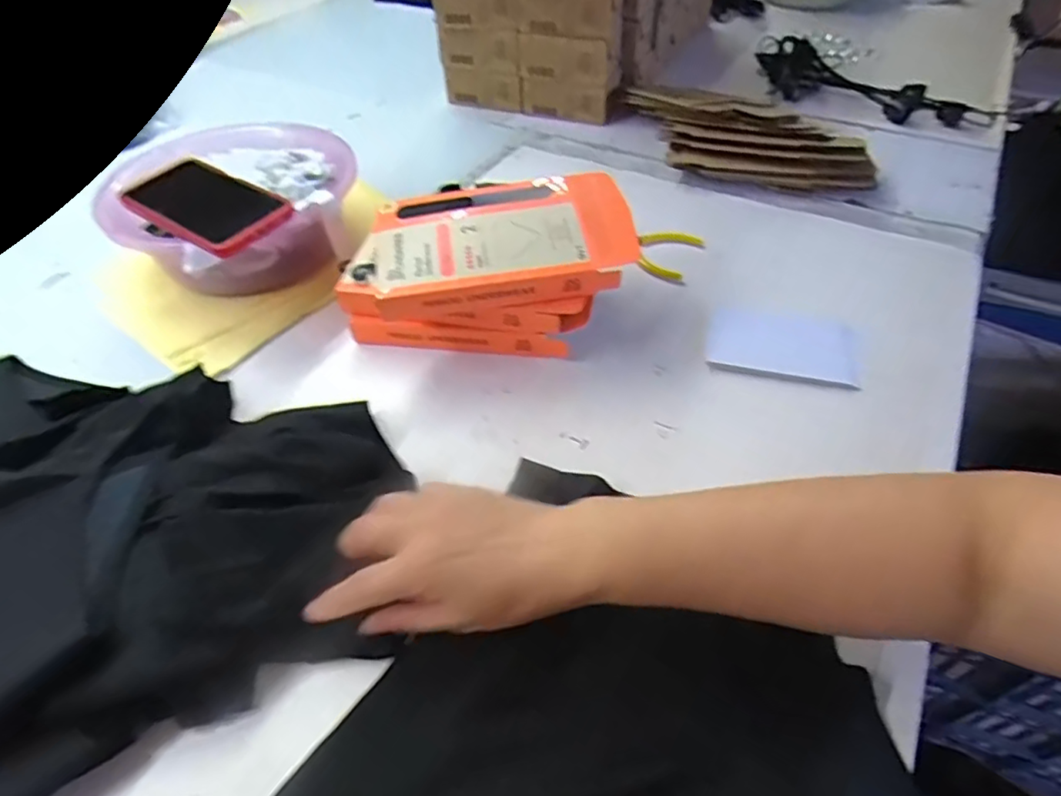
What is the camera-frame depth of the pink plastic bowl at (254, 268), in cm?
60.3
